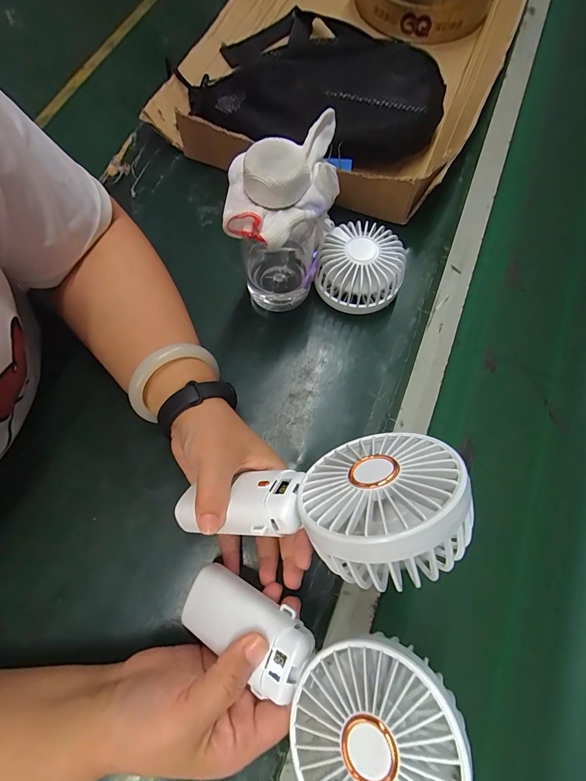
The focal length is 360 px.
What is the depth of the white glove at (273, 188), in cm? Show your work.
Edge pixels: (222, 214), (335, 131)
True span ≈ 10.0 cm
Span in pixels = √((335 - 222)² + (214 - 131)²) = 140 px
Depth = focal length × true span / span in pixels = 360 × 10.0 / 140 = 25.7 cm
